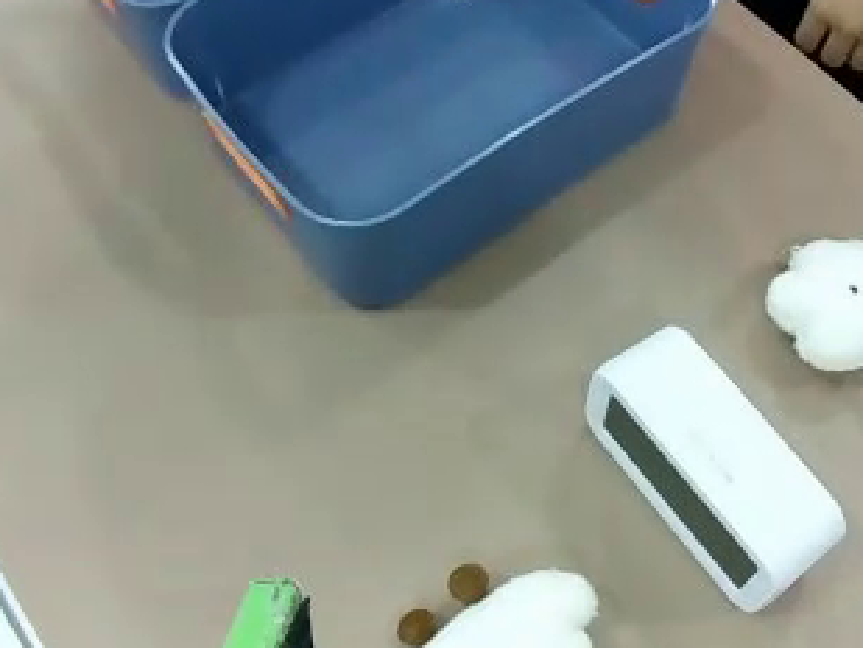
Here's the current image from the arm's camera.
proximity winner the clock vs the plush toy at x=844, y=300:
The clock
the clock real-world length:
13.3 cm
